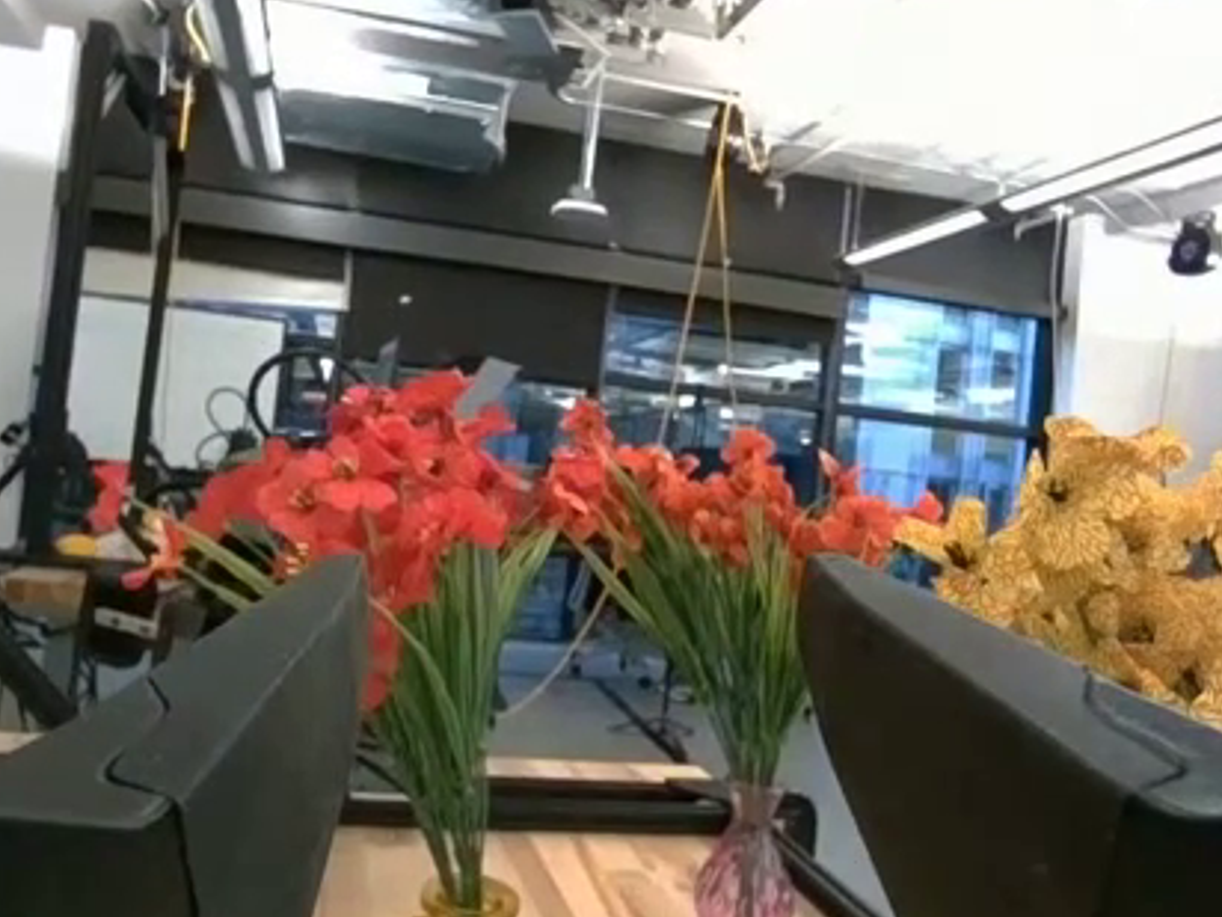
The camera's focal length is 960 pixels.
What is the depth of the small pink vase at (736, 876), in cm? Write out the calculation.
Actual size ≈ 5.4 cm
Edges: (698, 876), (787, 876)
Size in the image = 787 - 698 = 89 px
Depth = focal length * actual size / size in the image = 960 * 5.4 / 89 = 58.2 cm
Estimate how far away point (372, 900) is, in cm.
62.0
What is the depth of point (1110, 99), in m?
3.75
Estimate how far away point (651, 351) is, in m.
4.65
